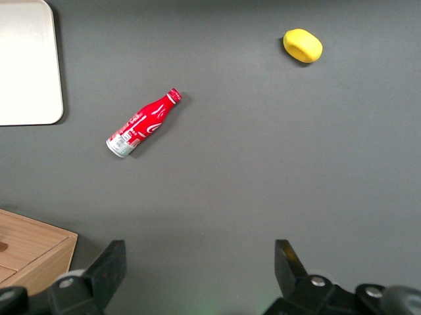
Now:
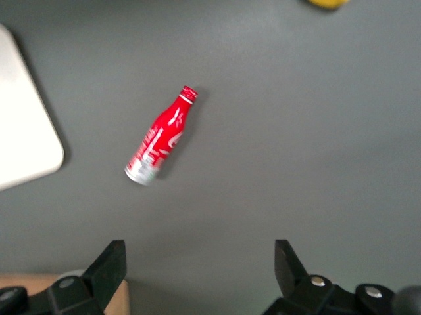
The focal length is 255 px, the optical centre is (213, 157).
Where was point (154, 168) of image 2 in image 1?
[130, 145]
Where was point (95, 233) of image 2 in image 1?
[66, 186]
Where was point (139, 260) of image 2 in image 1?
[95, 220]
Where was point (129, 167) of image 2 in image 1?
[110, 139]
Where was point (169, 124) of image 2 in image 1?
[152, 114]
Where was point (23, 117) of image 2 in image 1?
[40, 75]
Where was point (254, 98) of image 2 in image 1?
[226, 114]
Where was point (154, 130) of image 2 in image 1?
[138, 116]
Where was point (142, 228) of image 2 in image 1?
[106, 193]
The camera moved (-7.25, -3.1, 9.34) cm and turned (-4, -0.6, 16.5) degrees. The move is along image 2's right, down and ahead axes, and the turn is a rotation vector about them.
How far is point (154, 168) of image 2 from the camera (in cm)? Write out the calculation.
In image 1: (130, 145)
Lens distortion: small
Corrected for the turn = (130, 145) rotated by (4, 0.6, -16.5) degrees = (130, 151)
Disparity in x = 130 − 154 = -24 px
Pixels from centre = 130 − 213 = -83 px
Depth = (focal length × move right − pixels from centre × move ahead) / disparity = (255 × (-7.25) − (-83) × 9.34) / (-24) = (-1848.75 − (-775.22)) / (-24) = -1073.53 / (-24) = 44.7 cm
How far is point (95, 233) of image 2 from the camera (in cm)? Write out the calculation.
In image 1: (66, 186)
Lens distortion: small
Corrected for the turn = (66, 186) rotated by (4, 0.6, -16.5) degrees = (83, 208)
Disparity in y = 208 − 233 = -25 px
Pixels from centre = 208 − 157 = 51 px
Depth = (focal length × move down − pixels from centre × move ahead) / disparity = (255 × (-3.1) − 51 × 9.34) / (-25) = (-790.5 − 476.34) / (-25) = -1266.84 / (-25) = 50.7 cm
